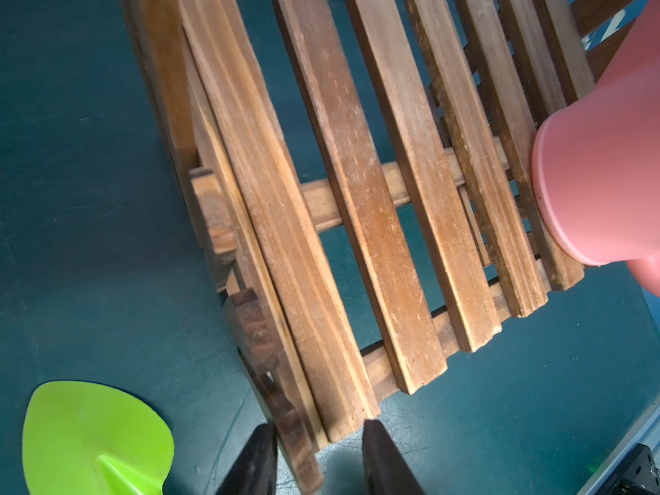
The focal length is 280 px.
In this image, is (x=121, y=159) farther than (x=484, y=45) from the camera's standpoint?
Yes

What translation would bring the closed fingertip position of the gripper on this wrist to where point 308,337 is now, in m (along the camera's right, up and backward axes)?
(-0.005, 0.025, -0.006)

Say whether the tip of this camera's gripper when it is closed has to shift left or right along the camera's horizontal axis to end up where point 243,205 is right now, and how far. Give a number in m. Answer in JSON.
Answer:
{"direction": "left", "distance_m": 0.027}

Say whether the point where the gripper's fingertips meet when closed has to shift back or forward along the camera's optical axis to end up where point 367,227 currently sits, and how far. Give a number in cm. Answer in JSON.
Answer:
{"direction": "forward", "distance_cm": 2.6}

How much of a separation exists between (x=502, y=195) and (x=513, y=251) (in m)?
0.029

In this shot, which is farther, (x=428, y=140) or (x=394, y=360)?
(x=428, y=140)

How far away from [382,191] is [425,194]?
0.024m

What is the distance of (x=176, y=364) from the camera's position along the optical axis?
207 millimetres

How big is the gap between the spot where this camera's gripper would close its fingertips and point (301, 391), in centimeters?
1.1

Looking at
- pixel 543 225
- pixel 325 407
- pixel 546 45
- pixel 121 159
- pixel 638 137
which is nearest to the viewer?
pixel 325 407

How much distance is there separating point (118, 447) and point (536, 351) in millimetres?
454

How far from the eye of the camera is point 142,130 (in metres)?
0.226

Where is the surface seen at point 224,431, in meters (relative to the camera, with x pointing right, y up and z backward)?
(-0.084, -0.137, -0.212)

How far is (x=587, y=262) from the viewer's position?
16.6 centimetres

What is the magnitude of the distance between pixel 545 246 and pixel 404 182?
98 mm

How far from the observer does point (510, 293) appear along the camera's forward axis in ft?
0.491

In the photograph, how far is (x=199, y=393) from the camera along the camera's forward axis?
21.0 cm

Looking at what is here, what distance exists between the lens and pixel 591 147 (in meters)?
0.144

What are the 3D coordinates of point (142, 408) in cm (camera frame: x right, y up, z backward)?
(-13.6, -10.9, -19.1)

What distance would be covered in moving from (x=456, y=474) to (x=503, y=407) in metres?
0.095

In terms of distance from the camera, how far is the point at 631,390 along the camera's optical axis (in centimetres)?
43.9

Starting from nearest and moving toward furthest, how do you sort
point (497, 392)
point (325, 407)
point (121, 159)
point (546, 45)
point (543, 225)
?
point (325, 407)
point (543, 225)
point (546, 45)
point (121, 159)
point (497, 392)

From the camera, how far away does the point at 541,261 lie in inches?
6.66

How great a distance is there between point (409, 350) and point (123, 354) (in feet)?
0.667

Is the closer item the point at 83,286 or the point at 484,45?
the point at 484,45

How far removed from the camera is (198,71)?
0.095 m

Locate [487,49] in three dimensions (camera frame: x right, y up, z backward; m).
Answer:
(0.090, 0.106, -0.167)
